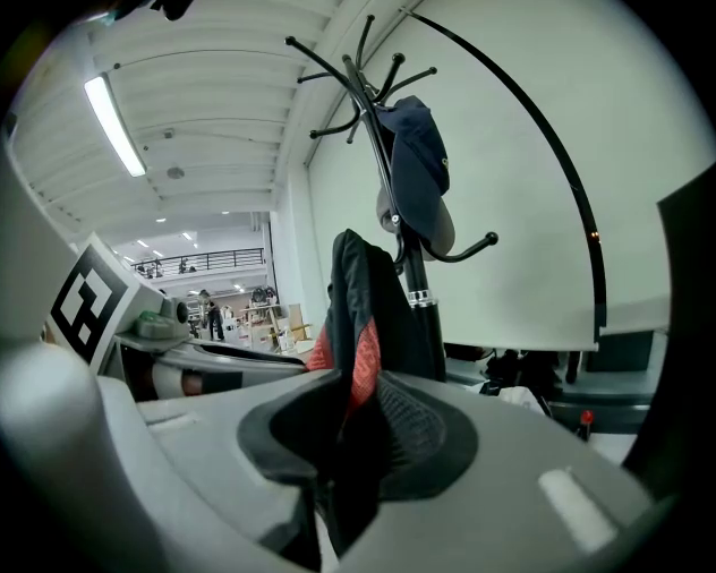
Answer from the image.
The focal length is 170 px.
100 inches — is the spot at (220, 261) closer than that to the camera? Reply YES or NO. NO
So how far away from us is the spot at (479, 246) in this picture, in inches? 8.8 inches
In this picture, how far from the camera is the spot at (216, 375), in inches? 3.2 inches
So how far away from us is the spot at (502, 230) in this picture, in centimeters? 40.2 centimeters
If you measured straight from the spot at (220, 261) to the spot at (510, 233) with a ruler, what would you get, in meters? 6.793 meters
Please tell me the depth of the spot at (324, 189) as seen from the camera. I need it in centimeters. 140.7 centimeters
